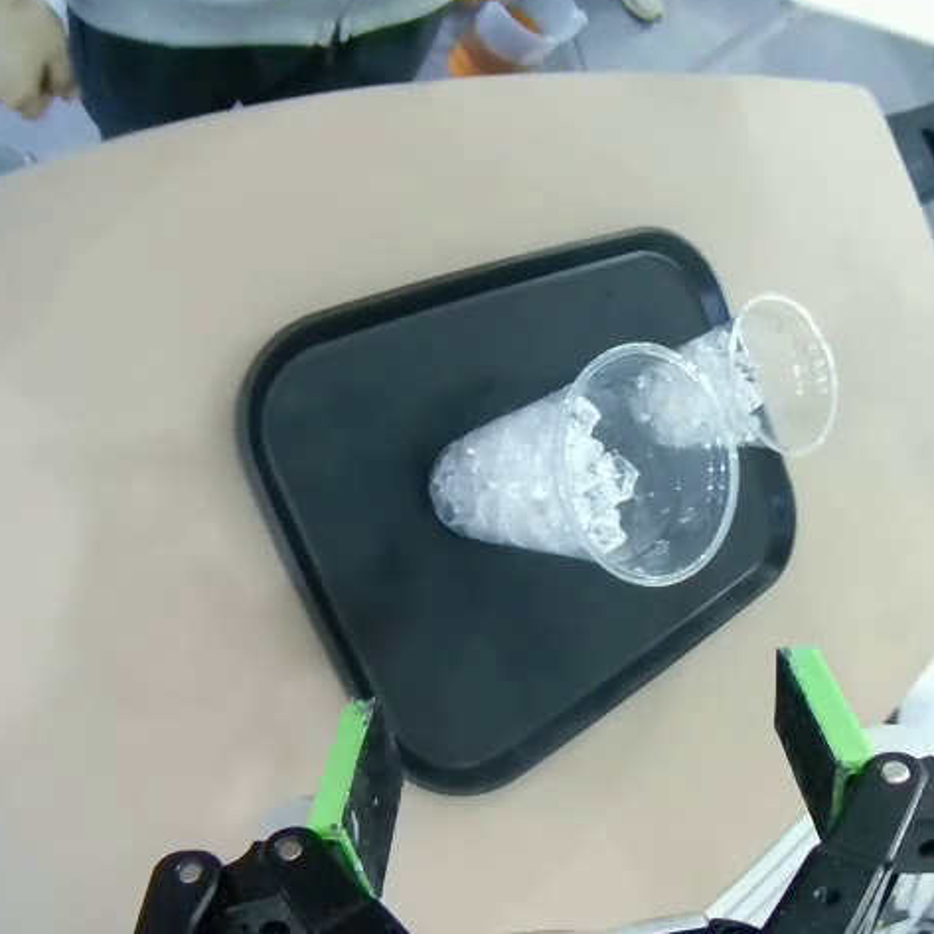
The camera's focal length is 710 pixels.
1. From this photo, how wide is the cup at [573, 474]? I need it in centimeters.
~11 cm
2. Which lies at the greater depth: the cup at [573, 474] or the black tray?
The black tray
